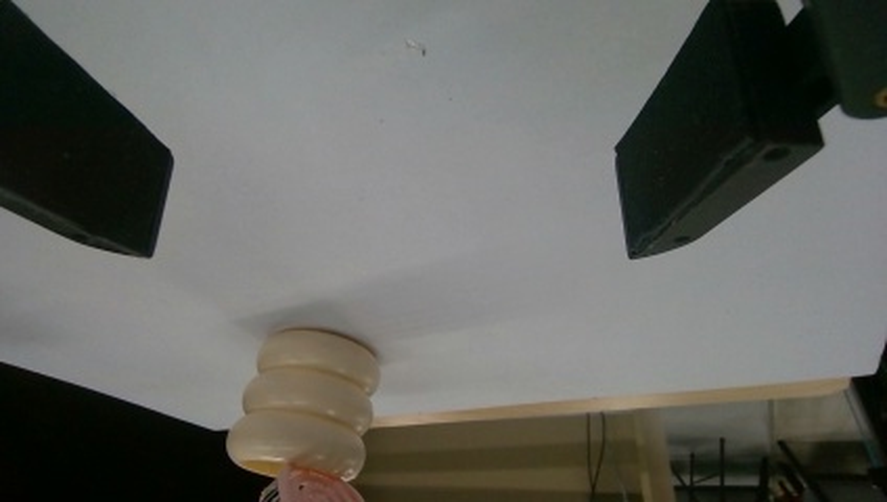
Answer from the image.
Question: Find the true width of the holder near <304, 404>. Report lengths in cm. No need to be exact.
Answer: 10

